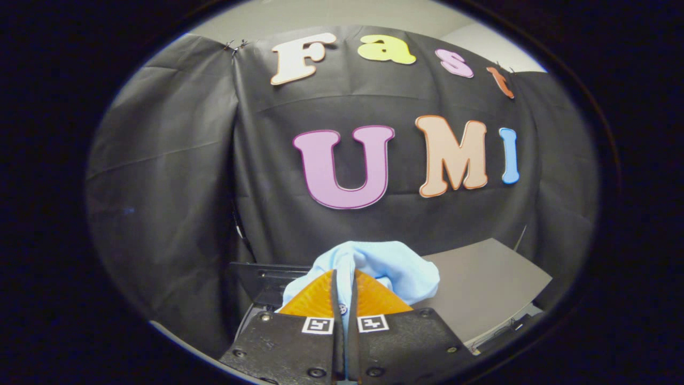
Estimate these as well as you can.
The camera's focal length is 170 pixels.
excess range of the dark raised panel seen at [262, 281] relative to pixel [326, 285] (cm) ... 30
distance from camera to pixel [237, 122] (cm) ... 47
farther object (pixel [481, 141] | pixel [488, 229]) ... pixel [488, 229]
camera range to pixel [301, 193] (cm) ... 56
